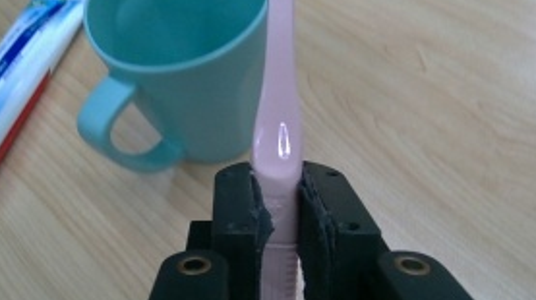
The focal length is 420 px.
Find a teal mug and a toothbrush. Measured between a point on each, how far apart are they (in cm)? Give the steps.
Teal mug: at (175, 2), depth: about 23.2 cm
Toothbrush: at (269, 157), depth: about 9.3 cm
Gap in the image plane: about 10.1 cm
Depth gap = 23.2 - 9.3 = 13.9 cm
Total distance = sqrt(gap in the image plane^2 + depth gap^2) = sqrt(10.1^2 + 13.9^2) = 17.2 cm
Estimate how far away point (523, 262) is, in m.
0.212
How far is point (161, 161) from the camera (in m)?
0.235
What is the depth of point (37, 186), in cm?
27.2
